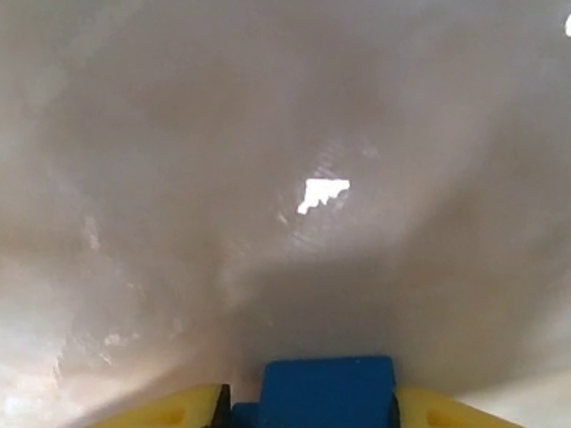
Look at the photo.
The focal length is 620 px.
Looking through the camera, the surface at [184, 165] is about 7.5 cm away.
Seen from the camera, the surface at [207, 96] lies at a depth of 6.9 cm.
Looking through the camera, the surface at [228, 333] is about 9.3 cm away.
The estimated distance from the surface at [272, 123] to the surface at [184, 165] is 1.3 cm.
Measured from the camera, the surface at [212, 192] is 7.7 cm away.
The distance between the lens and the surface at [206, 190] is 7.7 cm.
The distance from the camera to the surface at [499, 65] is 6.3 cm.
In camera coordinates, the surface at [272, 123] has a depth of 7.0 cm.
